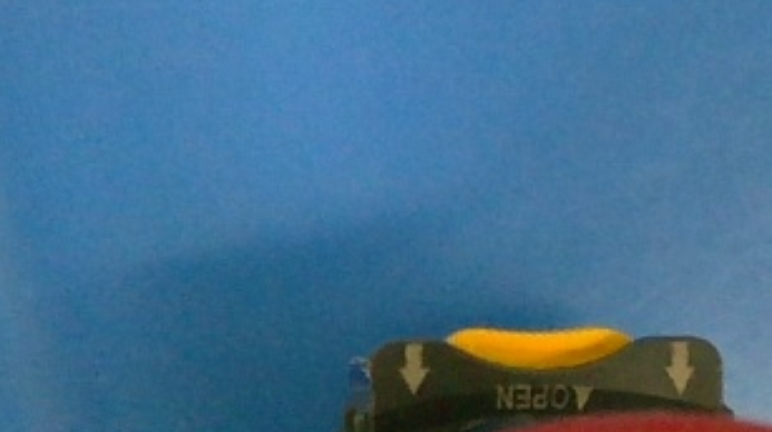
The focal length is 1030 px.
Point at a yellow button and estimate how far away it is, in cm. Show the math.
Location: (521, 350)
Opposite edges: (461, 350), (622, 346)
Apparent size = √((622 − 461)² + (350 − 346)²) = 161 px
Real size ≈ 1.4 cm
Distance from the camera = focal length × real size ÷ apparent size = 1030 × 1.4 ÷ 161 = 9.0 cm
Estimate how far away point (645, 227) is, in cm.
12.7
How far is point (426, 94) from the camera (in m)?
0.126
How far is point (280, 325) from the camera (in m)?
0.123
